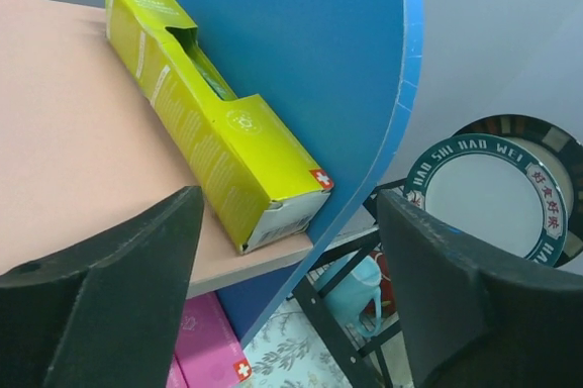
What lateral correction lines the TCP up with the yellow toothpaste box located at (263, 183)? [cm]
0.9 cm to the left
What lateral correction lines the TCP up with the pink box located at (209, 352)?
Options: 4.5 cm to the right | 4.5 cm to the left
4.5 cm to the left
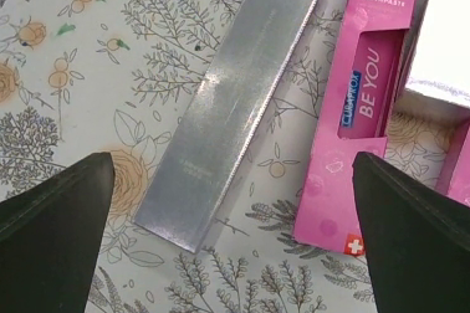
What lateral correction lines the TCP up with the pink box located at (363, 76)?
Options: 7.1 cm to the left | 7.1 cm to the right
7.1 cm to the right
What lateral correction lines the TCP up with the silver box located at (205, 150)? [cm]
1.4 cm to the left
